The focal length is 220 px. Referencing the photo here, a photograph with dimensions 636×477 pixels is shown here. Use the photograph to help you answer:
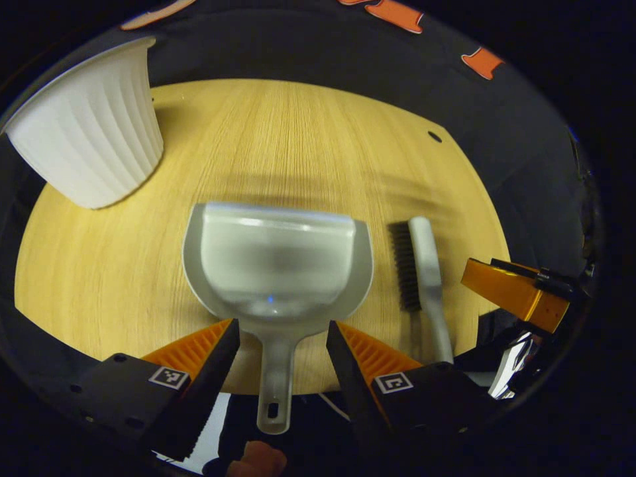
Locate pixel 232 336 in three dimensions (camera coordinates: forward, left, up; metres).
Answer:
(0.113, 0.052, -0.071)

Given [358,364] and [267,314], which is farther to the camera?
[267,314]

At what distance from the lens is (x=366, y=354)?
9.5cm

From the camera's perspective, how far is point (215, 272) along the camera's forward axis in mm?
169

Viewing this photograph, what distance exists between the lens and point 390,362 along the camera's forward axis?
0.282 feet

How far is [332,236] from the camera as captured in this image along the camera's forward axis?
0.692ft

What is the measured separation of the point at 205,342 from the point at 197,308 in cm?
7.6

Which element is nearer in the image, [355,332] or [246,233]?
[355,332]

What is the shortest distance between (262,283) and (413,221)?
174 millimetres

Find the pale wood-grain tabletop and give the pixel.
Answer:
[77, 292]

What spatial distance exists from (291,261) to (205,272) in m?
0.080

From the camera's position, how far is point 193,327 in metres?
0.144

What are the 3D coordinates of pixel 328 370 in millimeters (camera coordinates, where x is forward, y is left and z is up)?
(160, -15, -136)

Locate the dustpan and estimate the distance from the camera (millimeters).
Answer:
[277,265], 189 millimeters

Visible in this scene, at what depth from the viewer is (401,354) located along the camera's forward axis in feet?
0.304

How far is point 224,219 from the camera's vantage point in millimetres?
185

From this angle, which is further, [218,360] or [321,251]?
[321,251]

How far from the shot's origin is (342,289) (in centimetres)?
19.5
